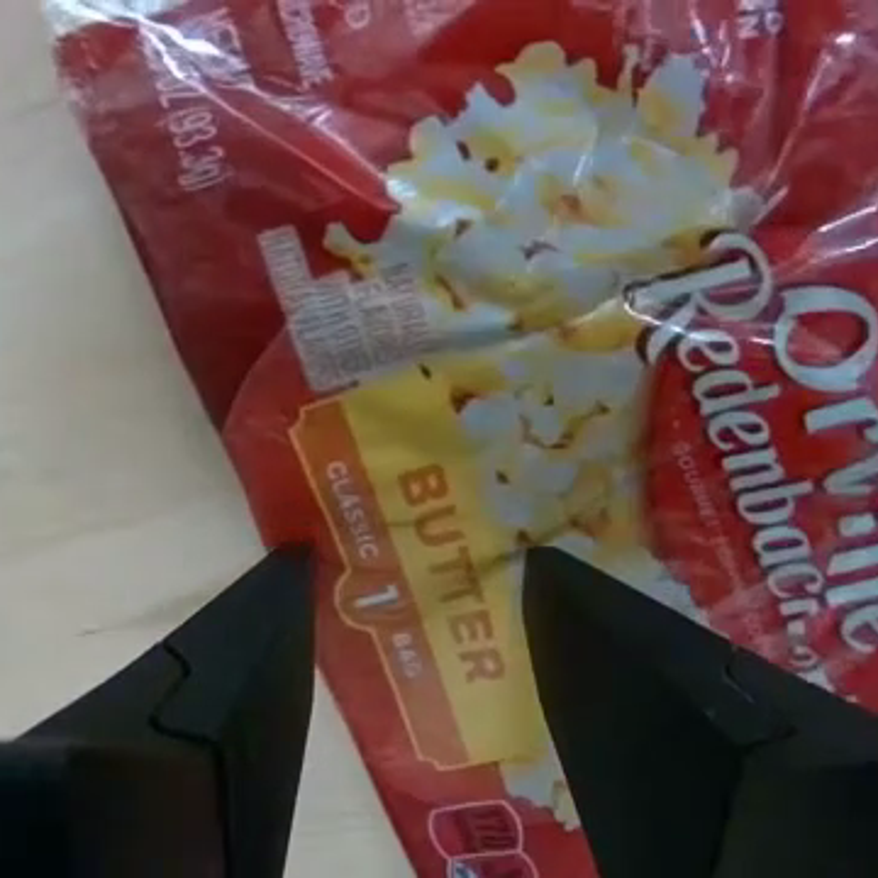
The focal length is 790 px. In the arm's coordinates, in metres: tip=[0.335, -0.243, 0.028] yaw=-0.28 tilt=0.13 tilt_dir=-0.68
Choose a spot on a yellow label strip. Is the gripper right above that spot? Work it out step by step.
Yellow label strip: pixel (418, 528)
Going straight down, the gripper lands at: (418, 584)
Gap right in the image ≈ -0.001 m
Gap up in the image ≈ 0.011 m
Image right, in the arm's axes = (cos(yaw), sin(yaw)) = (cos(-0.28), sin(-0.28)) = (0.961, -0.276)
Image up, in the arm's axes = (-sin(yaw), cos(yaw)) = (0.276, 0.961)
Move = gap right * image right + gap up * image up = -0.001 * (0.961, -0.276) + 0.011 * (0.276, 0.961) = (0.002, 0.011) m
Target = tip + move = (0.335, -0.243) + (0.002, 0.011) = (0.337, -0.232) m
Length of the move = sqrt(0.002^2 + 0.011^2) = 0.011 m
Lined up (within 0.02 m)? 0.011 < 0.02, so yes
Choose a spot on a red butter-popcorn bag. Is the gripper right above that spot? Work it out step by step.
Red butter-popcorn bag: pixel (659, 318)
Going straight down, the gripper lands at: (418, 584)
Gap right in the image ≈ 0.026 m
Gap up in the image ≈ 0.039 m
Image right, in the arm's axes = (cos(yaw), sin(yaw)) = (cos(-0.28), sin(-0.28)) = (0.961, -0.276)
Image up, in the arm's axes = (-sin(yaw), cos(yaw)) = (0.276, 0.961)
Move = gap right * image right + gap up * image up = 0.026 * (0.961, -0.276) + 0.039 * (0.276, 0.961) = (0.036, 0.030) m
Target = tip + move = (0.335, -0.243) + (0.036, 0.030) = (0.371, -0.213) m
Length of the move = sqrt(0.036^2 + 0.030^2) = 0.047 m
Lined up (within 0.02 m)? 0.047 >= 0.02, so no
